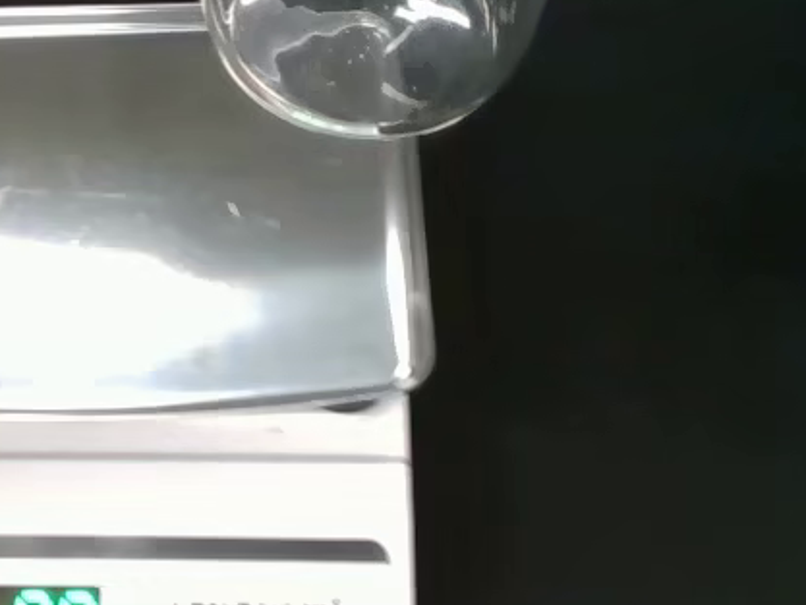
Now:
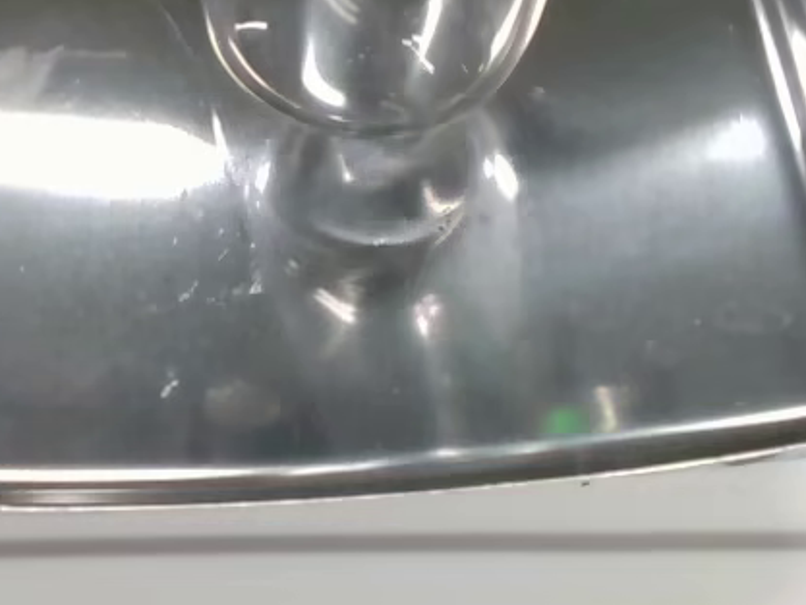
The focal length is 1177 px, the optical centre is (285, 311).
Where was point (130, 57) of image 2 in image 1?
[48, 193]
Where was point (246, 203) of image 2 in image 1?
[104, 274]
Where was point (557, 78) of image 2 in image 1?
[281, 214]
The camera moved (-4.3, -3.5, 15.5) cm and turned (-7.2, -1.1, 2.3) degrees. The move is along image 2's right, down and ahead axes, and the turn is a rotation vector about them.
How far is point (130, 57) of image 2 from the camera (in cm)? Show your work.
Match in image 1: (48, 193)
Lens distortion: small
With the camera's turn undone = (48, 193) rotated by (7.2, 1.1, -2.3) degrees = (59, 51)
Disparity in x = 59 - 130 = -71 px
Pixels from centre = 59 - 285 = -226 px
Depth = (focal length * move right - pixels from centre * move ahead) / disparity = (1177 * (-4.3) - (-226) * 15.5) / (-71) = (-5061.1 - (-3503)) / (-71) = -1558.1 / (-71) = 21.9 cm
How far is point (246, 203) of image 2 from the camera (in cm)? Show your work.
Match in image 1: (104, 274)
Lens distortion: small
With the camera's turn undone = (104, 274) rotated by (7.2, 1.1, -2.3) degrees = (121, 132)
Disparity in x = 121 - 246 = -125 px
Pixels from centre = 121 - 285 = -164 px
Depth = (focal length * move right - pixels from centre * move ahead) / disparity = (1177 * (-4.3) - (-164) * 15.5) / (-125) = (-5061.1 - (-2542)) / (-125) = -2519.1 / (-125) = 20.2 cm
